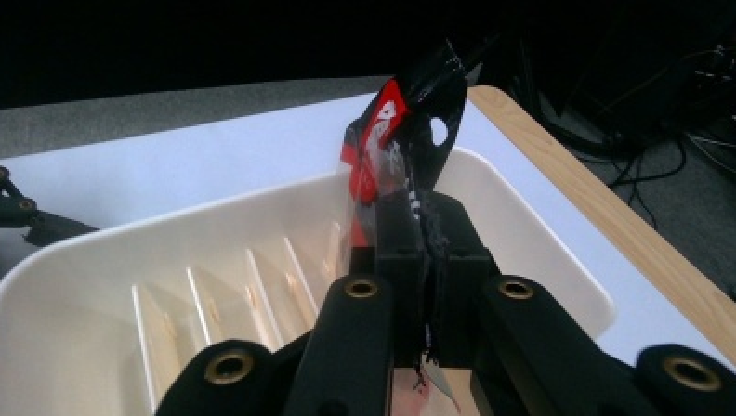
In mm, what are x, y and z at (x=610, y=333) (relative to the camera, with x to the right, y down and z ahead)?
(168, 87, 275)

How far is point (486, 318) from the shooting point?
0.070m

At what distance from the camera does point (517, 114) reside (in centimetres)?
46.6

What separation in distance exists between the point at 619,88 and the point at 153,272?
1384 mm

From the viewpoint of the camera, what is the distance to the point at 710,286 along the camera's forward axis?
0.333m

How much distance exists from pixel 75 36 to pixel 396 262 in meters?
1.306

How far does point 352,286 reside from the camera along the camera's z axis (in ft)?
0.242

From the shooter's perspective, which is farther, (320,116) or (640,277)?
(320,116)

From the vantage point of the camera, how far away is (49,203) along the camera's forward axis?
0.951 feet

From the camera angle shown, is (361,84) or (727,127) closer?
(361,84)

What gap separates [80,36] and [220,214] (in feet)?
3.849

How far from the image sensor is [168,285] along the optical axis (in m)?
0.211

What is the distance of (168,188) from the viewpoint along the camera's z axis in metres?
0.313

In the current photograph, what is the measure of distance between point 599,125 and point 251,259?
4.846ft

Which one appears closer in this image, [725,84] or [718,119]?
[725,84]

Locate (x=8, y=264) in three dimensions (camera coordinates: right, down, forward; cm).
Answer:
(-22.3, 3.5, 25.2)

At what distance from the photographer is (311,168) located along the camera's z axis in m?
0.343

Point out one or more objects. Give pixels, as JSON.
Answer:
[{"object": "red-and-black packet", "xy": [404, 140]}]
